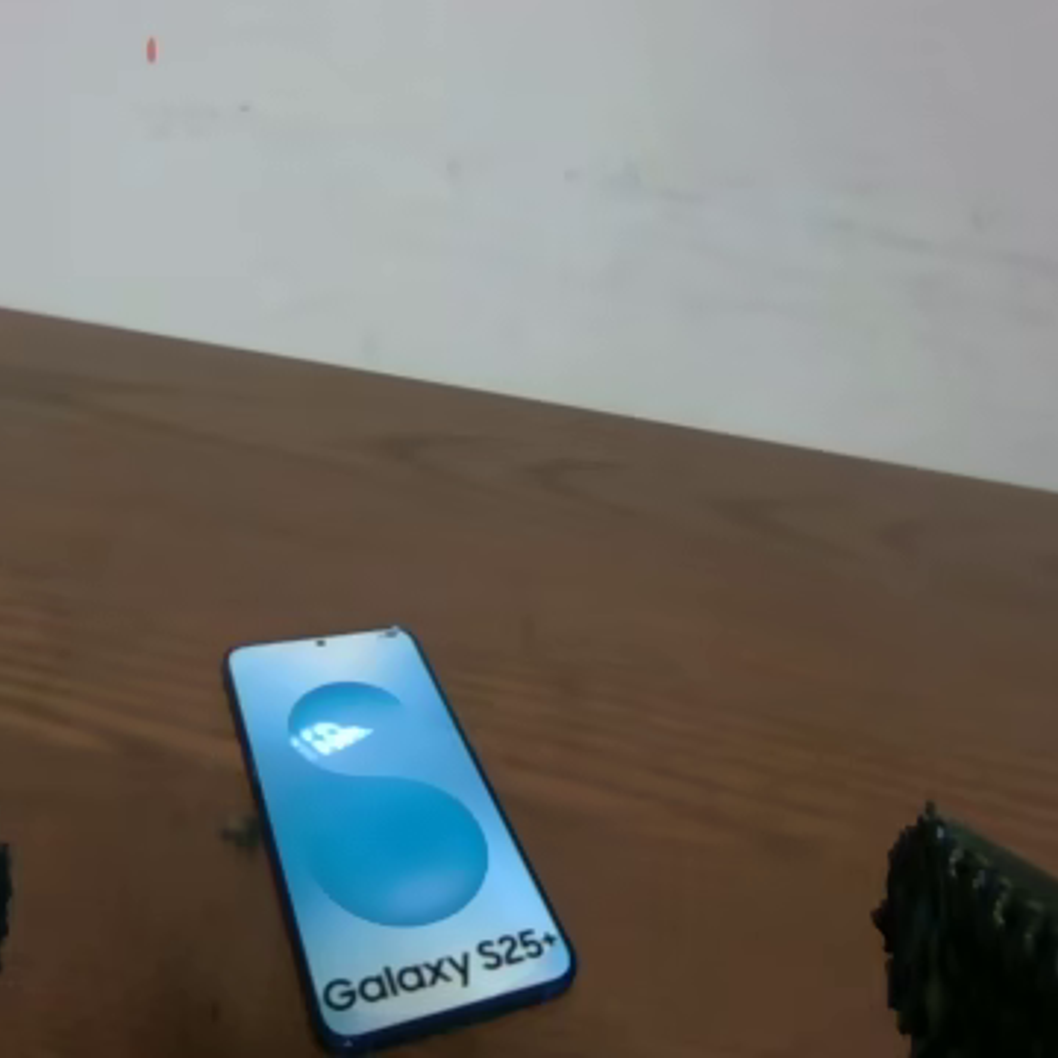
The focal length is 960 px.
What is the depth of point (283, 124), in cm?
54.3
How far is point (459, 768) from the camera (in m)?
0.322
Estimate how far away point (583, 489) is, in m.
0.531
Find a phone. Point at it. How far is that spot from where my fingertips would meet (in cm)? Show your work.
Where the fingertips would meet: at (444, 868), depth: about 9.5 cm
Phone: at (430, 941), depth: about 26.4 cm
Forward = object depth - fingertip depth = 26.4 - 9.5 = 16.9 cm
Right of the fingertips: about -0.6 cm
Down from the fingertips: about 8.0 cm
Distance = sqrt(forward^2 + right^2 + down^2) = sqrt(16.9^2 + (-0.6)^2 + 8.0^2) = 18.7 cm
